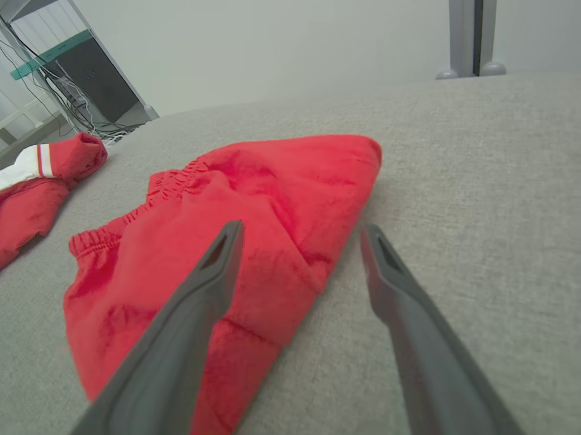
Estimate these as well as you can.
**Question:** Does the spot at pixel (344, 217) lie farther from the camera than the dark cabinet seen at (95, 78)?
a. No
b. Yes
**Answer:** a. No

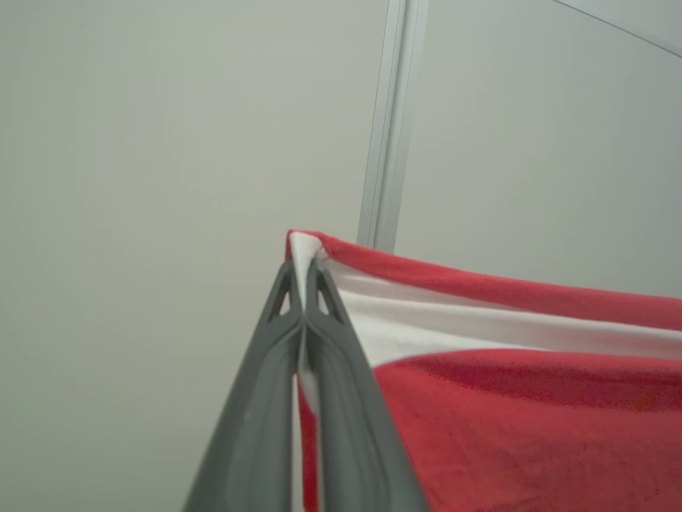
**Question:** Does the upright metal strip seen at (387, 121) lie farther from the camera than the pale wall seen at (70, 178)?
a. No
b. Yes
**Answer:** b. Yes

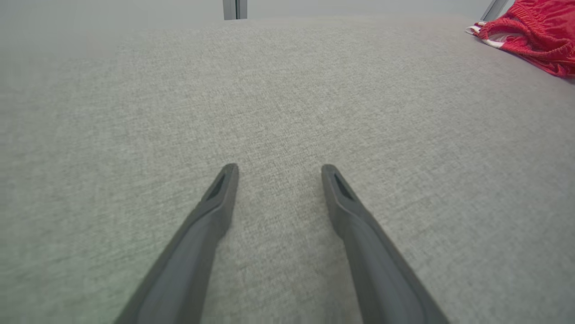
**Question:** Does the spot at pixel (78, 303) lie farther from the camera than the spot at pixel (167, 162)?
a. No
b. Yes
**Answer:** a. No

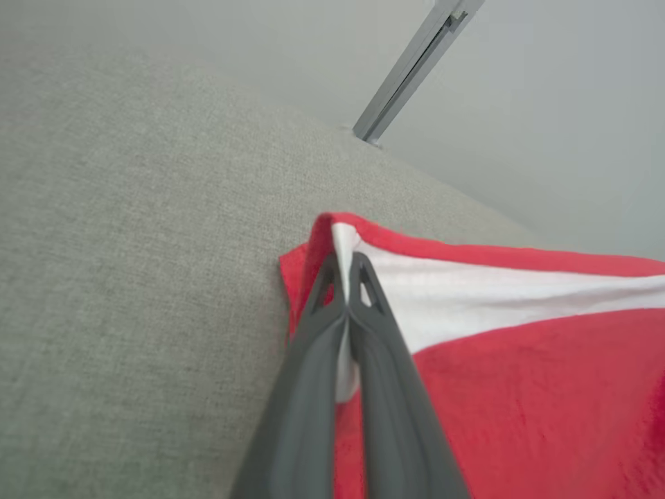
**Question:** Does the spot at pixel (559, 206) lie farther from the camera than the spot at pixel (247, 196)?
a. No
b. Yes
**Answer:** b. Yes

